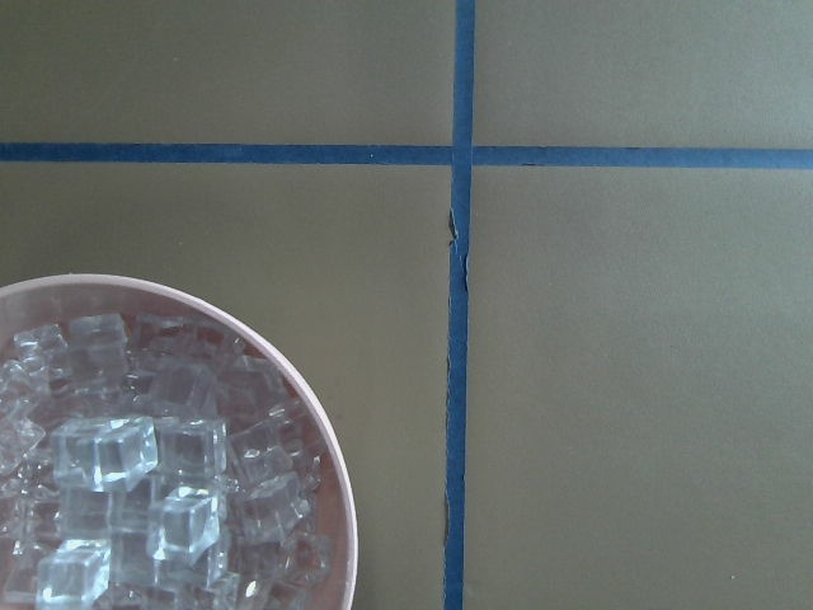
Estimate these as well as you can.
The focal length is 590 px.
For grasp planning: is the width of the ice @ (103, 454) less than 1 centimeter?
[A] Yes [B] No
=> B
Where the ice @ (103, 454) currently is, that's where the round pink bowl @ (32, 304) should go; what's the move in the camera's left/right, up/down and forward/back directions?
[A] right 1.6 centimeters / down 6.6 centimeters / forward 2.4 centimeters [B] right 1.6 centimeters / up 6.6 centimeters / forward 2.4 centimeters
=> A
